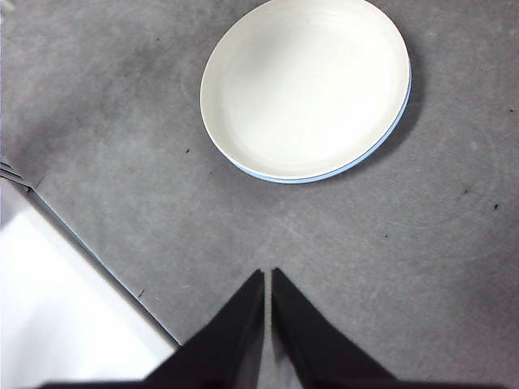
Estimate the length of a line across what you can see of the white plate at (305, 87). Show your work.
Physical size ≈ 20.4 cm
Edges: (200, 91), (409, 91)
Size in pixels = 409 − 200 = 209 px
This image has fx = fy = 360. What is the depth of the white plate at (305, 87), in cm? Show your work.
Distance from the camera = focal length × physical size ÷ size in pixels = 360 × 20.4 ÷ 209 = 35.1 cm
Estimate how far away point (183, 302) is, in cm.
35.1
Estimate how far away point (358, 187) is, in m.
0.333
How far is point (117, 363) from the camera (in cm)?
35.0
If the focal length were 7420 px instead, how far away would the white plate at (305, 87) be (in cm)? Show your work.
Distance from the camera = focal length × physical size ÷ size in pixels = 7420 × 20.4 ÷ 209 = 724.2 cm
